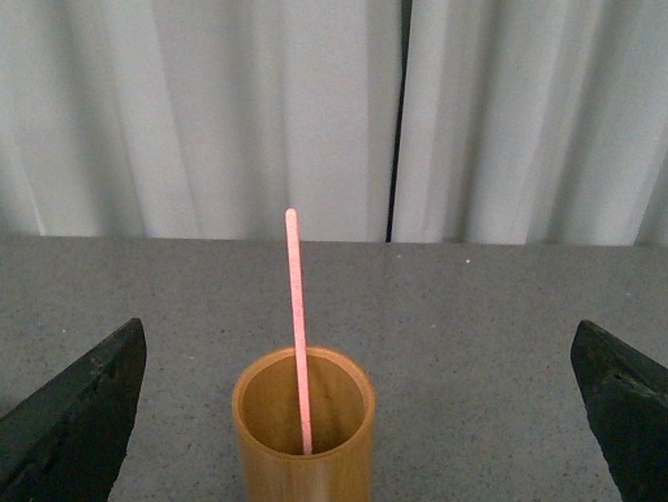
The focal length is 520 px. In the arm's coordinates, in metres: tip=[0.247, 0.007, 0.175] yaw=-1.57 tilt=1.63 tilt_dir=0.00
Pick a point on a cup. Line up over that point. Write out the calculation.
Cup: pixel (293, 488)
Where the gripper would land: below the picture
Gap right in the picture ≈ -0.019 m
Gap up in the picture ≈ 0.092 m
Picture right, in the arm's axes = (cos(yaw), sin(yaw)) = (cos(-1.57), sin(-1.57)) = (0.001, -1.000)
Picture up, in the arm's axes = (-sin(yaw), cos(yaw)) = (1.000, 0.001)
Move = gap right * picture right + gap up * picture up = -0.019 * (0.001, -1.000) + 0.092 * (1.000, 0.001) = (0.092, 0.019) m
New position = tip + move = (0.247, 0.007) + (0.092, 0.019) = (0.339, 0.026) m
Length of the move = sqrt(0.092^2 + 0.019^2) = 0.094 m
Lined up before the move (within 0.02 m)? 0.094 >= 0.02, so no
